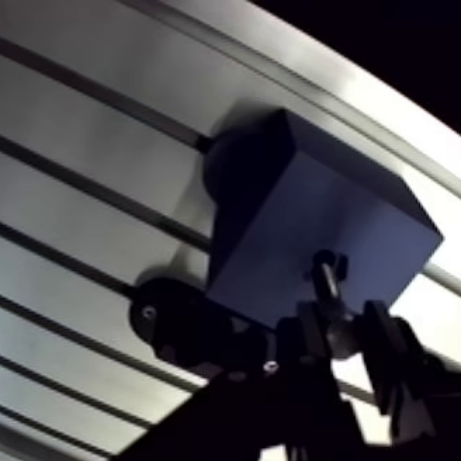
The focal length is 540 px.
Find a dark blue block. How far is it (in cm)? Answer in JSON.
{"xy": [309, 200], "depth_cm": 20.7}
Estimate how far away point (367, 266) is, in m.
0.222
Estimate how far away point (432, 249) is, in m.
0.218
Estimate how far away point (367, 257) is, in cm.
22.0
